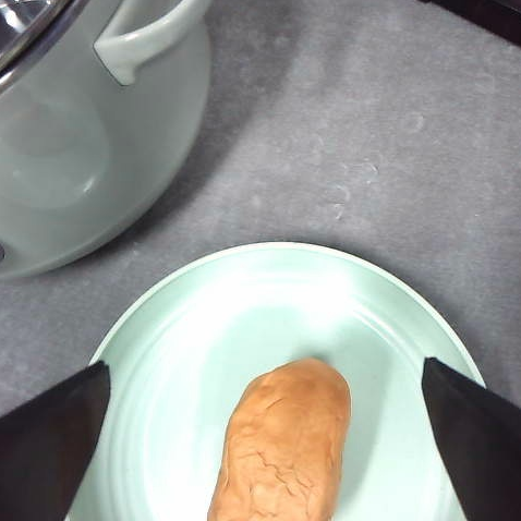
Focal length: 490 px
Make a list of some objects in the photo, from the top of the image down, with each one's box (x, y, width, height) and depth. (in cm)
- light green plate: [70, 243, 412, 278], 26.5 cm
- orange-brown bread roll: [208, 359, 143, 162], 19.4 cm

